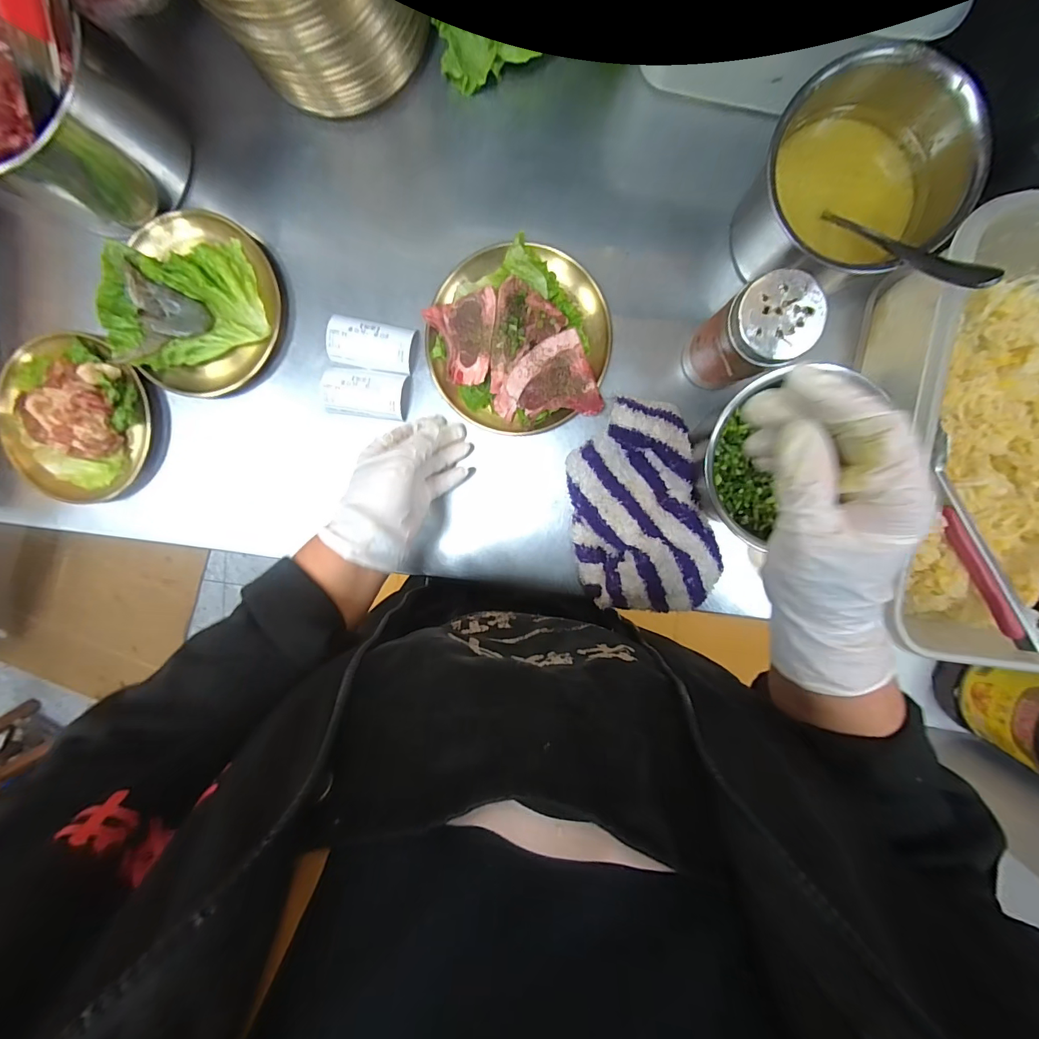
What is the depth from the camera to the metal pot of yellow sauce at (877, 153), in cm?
33.2
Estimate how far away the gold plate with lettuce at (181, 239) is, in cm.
42.2
